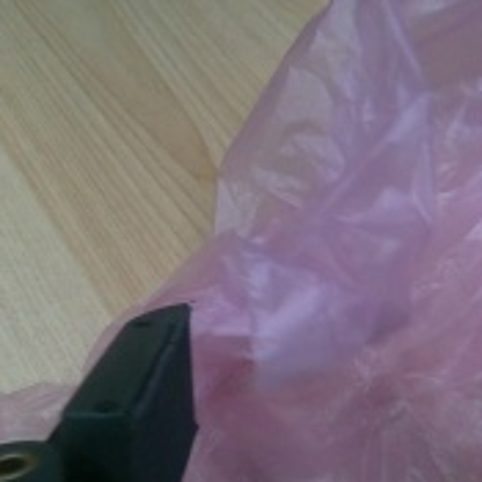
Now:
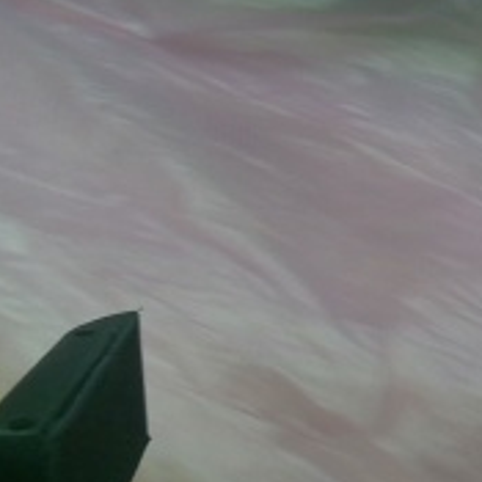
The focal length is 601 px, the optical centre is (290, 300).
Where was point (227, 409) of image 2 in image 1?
out of view
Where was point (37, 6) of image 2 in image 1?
out of view
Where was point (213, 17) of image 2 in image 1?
out of view
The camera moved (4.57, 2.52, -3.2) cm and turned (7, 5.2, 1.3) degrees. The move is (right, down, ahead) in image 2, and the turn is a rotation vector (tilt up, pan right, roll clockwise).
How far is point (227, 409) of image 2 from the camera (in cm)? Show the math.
Same point in image 1: out of view, so can't triangulate
Depth by eye: about 14.3 cm
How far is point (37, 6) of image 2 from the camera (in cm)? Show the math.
Same point in image 1: out of view, so can't triangulate
Depth by eye: about 24.5 cm
